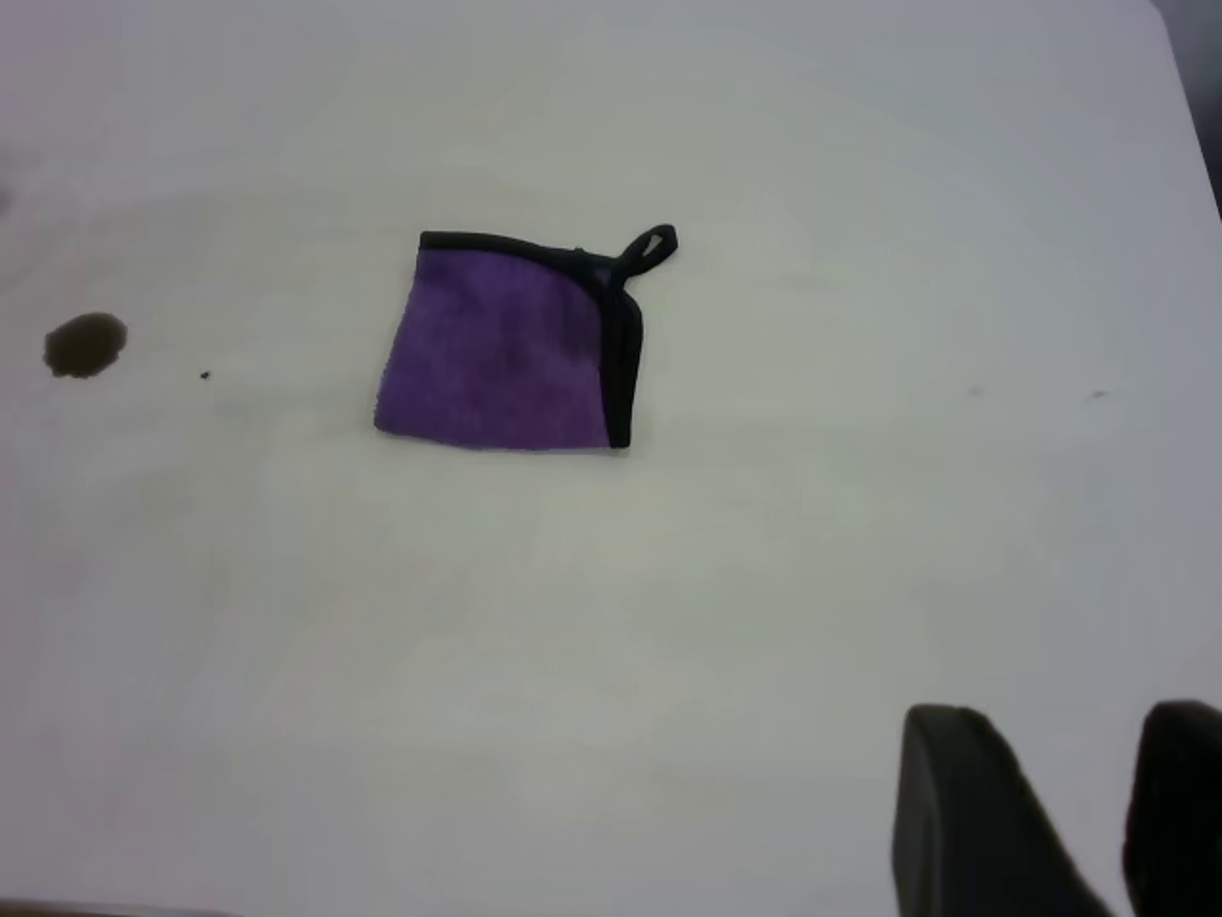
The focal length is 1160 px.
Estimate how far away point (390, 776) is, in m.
0.460
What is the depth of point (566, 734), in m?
0.469
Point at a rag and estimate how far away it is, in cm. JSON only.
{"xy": [508, 354], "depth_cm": 55.3}
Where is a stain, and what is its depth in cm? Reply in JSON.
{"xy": [84, 346], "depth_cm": 56.8}
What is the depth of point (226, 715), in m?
0.473
